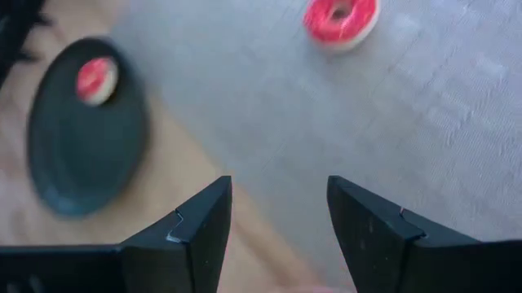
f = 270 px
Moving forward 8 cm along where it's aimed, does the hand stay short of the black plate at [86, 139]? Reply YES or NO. YES
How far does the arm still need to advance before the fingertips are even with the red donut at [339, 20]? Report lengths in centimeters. 10.8 cm
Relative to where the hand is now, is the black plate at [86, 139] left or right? left
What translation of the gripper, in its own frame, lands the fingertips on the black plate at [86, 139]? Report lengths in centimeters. left 20.9 cm; down 4.2 cm; forward 18.8 cm
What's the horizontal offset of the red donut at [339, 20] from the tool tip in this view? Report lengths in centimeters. right 4.4 cm
